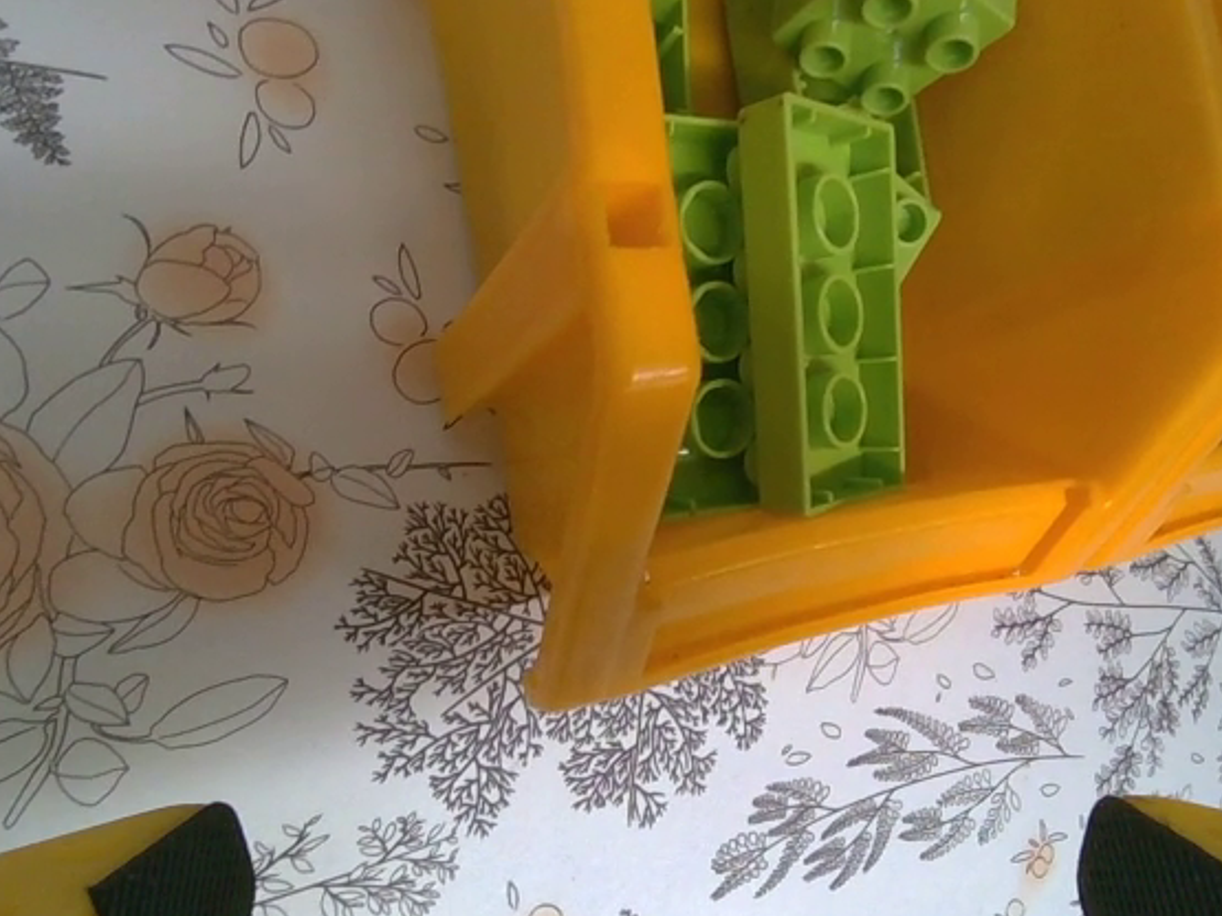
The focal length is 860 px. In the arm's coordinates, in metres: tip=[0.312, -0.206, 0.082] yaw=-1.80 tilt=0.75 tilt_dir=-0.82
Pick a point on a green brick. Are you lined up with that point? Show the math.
Green brick: at (837, 227)
Where the gripper would land, going straight down: (488, 771)
Error right in the image ≈ 0.046 m
Error up in the image ≈ 0.091 m
Image right, in the arm's axes = (cos(yaw), sin(yaw)) = (cos(-1.80), sin(-1.80)) = (-0.227, -0.974)
Image up, in the arm's axes = (-sin(yaw), cos(yaw)) = (0.974, -0.227)
Move = error right × image right + error up × image up = 0.046 × (-0.227, -0.974) + 0.091 × (0.974, -0.227) = (0.078, -0.065) m
Goal = tip + move = (0.312, -0.206) + (0.078, -0.065) = (0.390, -0.271) m
Length of the move = √(0.078² + (-0.065)²) = 0.102 m
Lined up (within 0.02 m)? 0.102 ≥ 0.02, so no
